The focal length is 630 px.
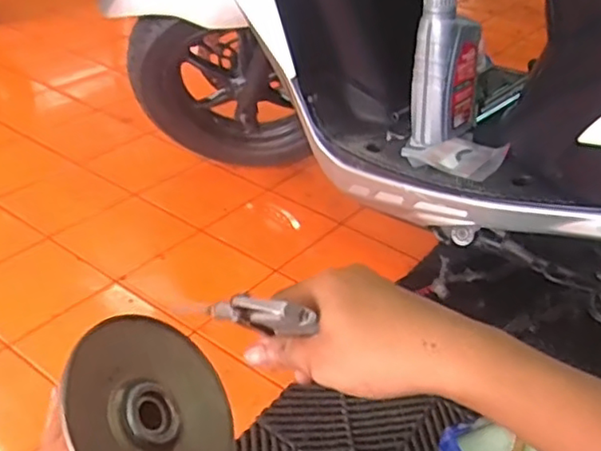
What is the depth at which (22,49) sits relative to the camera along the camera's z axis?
6.161 ft

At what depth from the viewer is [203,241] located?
1207mm

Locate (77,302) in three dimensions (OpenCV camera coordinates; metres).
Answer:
(-0.374, 0.130, 1.105)

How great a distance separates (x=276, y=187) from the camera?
136.3cm

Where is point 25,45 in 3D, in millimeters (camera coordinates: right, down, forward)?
(-782, -515, 1889)

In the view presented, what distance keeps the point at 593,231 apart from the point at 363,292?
46.9cm

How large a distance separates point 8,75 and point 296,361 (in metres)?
1.695

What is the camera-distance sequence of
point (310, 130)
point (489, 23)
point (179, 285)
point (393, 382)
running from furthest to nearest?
point (489, 23)
point (179, 285)
point (310, 130)
point (393, 382)

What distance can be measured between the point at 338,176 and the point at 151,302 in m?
0.401

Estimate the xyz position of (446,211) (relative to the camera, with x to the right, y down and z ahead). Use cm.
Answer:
(20.0, -1.9, 84.2)

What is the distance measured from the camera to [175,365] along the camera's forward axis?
0.459 metres

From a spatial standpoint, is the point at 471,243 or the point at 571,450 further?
the point at 471,243

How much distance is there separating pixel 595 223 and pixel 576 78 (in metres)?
0.184

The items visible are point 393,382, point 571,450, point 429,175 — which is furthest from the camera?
point 429,175

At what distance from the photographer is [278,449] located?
33.41 inches

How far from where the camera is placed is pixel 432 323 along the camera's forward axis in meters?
0.317

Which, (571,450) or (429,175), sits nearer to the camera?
(571,450)

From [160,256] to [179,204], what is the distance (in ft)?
0.686

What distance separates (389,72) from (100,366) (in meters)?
0.707

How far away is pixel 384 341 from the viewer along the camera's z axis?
0.323 meters

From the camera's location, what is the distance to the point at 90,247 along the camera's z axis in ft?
3.867

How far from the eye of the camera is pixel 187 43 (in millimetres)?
1218

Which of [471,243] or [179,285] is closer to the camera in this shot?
[471,243]
